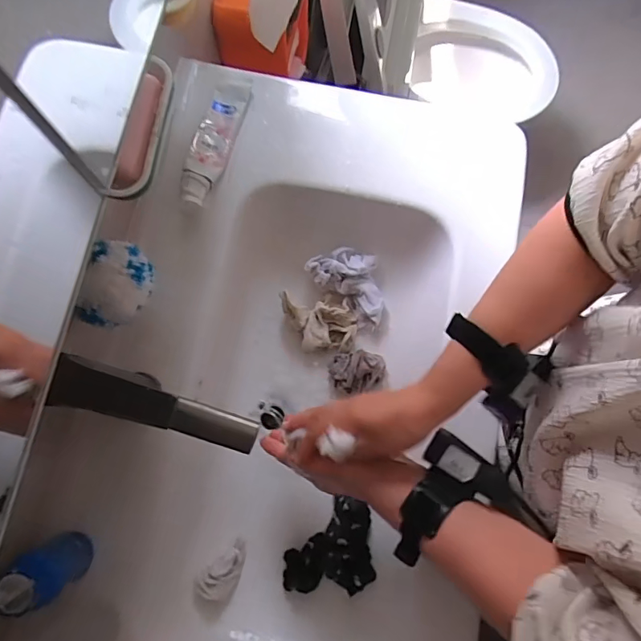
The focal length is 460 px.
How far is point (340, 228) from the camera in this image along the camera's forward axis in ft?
2.089

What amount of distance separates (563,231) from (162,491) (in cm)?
53.7

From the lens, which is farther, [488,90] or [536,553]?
[488,90]

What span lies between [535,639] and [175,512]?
427mm

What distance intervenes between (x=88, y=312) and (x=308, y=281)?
12.05 inches

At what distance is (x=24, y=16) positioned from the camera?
6.638ft

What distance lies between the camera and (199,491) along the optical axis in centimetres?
60.6

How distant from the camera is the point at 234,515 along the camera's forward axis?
60.9 cm

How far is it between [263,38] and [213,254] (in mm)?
351

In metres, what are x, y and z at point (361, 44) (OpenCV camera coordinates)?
(0.087, -0.591, 0.985)

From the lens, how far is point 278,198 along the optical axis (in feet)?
1.980

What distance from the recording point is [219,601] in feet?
1.819

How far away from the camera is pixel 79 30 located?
2094 mm

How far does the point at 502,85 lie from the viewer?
129.9cm

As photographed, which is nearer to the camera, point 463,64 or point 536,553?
point 536,553

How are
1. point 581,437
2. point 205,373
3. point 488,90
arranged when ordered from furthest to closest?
1. point 488,90
2. point 205,373
3. point 581,437

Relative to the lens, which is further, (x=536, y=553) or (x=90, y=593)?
(x=90, y=593)

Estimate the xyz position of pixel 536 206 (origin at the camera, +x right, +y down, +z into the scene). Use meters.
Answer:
(0.701, -0.369, 1.496)

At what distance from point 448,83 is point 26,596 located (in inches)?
57.57

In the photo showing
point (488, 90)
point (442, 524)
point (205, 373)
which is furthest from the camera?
point (488, 90)

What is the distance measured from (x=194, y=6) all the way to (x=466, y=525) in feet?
1.731

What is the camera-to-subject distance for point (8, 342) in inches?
17.40

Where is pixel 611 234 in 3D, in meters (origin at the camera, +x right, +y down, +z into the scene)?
(0.194, -0.058, 0.307)
